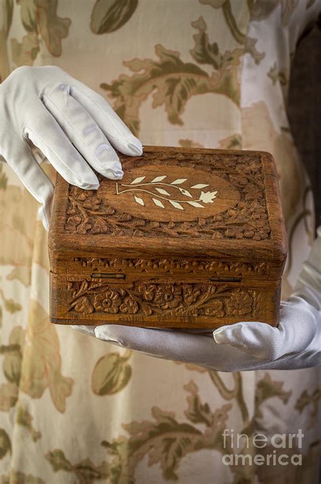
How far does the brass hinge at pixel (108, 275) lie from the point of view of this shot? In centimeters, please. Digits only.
70.5
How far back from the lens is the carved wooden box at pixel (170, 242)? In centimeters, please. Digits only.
68.6
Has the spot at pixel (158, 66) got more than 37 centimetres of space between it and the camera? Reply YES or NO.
YES
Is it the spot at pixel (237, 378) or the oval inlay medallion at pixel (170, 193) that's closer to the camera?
oval inlay medallion at pixel (170, 193)
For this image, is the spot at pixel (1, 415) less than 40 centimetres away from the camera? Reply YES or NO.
NO
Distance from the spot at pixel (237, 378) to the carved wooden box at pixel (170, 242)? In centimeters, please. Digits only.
26.0
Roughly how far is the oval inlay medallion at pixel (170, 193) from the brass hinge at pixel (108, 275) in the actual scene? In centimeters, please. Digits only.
8.5
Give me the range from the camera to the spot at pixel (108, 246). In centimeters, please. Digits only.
68.4
